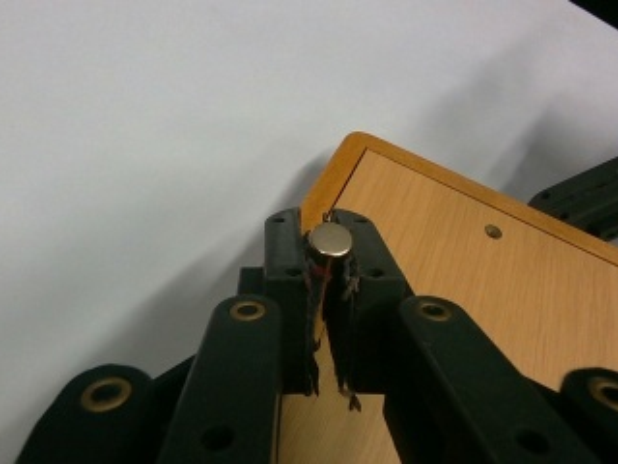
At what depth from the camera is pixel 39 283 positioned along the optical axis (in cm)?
11.5

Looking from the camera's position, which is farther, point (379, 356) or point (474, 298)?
point (474, 298)

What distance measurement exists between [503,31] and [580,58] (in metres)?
0.058

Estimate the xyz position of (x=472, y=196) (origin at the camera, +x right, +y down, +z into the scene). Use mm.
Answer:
(56, -12, 150)

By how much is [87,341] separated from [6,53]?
12.5 centimetres

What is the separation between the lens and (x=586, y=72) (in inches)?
11.37

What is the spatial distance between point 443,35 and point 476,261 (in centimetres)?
18.5

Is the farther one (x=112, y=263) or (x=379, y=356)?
(x=112, y=263)

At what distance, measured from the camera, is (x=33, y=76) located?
154mm

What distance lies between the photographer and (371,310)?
76mm

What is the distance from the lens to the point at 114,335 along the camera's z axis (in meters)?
0.114

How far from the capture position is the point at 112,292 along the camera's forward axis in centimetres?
12.0

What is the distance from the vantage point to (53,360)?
0.106 meters

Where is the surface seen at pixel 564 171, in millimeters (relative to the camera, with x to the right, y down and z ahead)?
(129, -31, 221)

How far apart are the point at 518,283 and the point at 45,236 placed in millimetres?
146

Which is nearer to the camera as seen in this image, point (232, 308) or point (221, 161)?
point (232, 308)

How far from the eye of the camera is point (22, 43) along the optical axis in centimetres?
16.1
